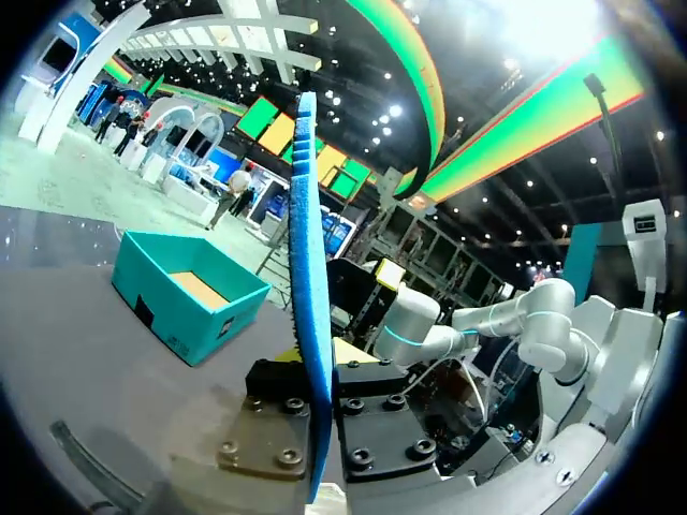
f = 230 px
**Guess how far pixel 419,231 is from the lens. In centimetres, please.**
approx. 238.5 centimetres

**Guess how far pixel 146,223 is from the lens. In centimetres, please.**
approx. 230.2 centimetres

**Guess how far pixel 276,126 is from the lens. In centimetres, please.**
approx. 574.7 centimetres

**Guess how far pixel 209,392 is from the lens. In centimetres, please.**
approx. 31.6 centimetres

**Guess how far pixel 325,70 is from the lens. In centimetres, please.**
approx. 417.1 centimetres

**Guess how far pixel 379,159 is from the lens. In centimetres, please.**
approx. 632.0 centimetres

